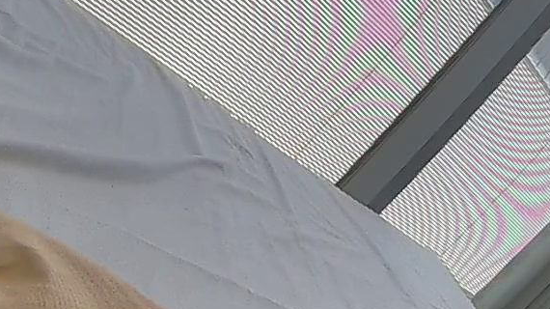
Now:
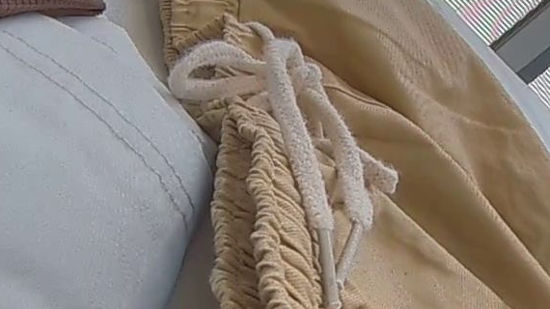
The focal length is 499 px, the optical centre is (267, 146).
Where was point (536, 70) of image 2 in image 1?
[410, 173]
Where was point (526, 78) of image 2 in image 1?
[386, 198]
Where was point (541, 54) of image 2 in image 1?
[416, 154]
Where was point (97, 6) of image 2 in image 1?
out of view
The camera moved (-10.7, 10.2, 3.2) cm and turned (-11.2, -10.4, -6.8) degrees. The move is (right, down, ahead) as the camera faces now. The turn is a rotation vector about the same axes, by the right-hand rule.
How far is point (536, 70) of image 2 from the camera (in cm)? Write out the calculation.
Match in image 1: (410, 173)
Lens distortion: too large to triangulate
Depth by eye ≈ 131.3 cm
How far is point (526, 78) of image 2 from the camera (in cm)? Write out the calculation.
Match in image 1: (386, 198)
Lens distortion: too large to triangulate
Depth by eye ≈ 132.3 cm
